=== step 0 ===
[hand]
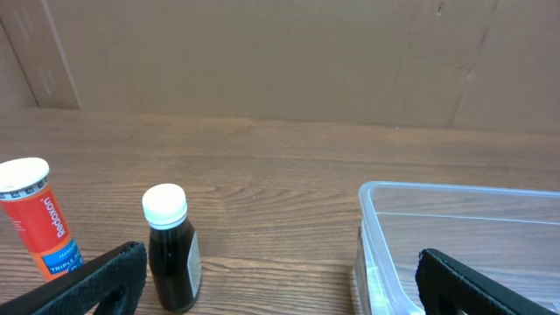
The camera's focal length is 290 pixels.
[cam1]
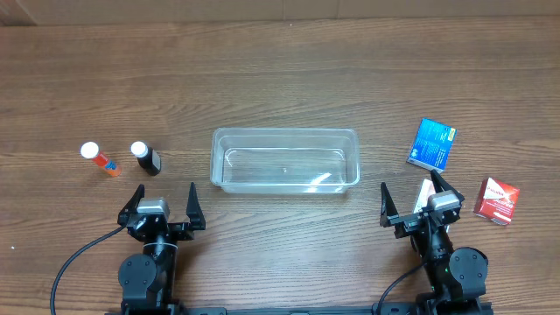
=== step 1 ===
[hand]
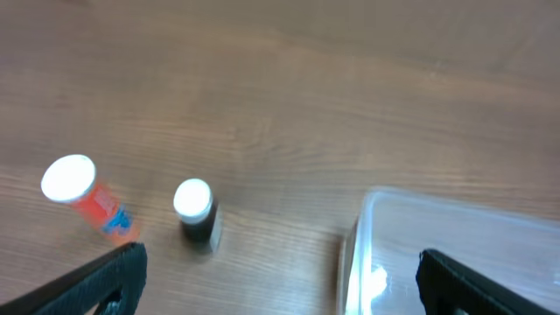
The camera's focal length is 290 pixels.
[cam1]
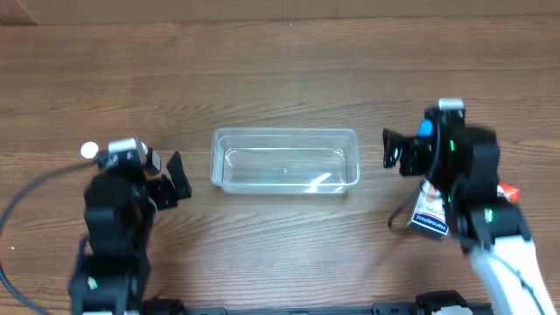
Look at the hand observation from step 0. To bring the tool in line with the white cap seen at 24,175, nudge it left.
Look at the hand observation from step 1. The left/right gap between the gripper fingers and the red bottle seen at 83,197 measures 153 mm to the left.
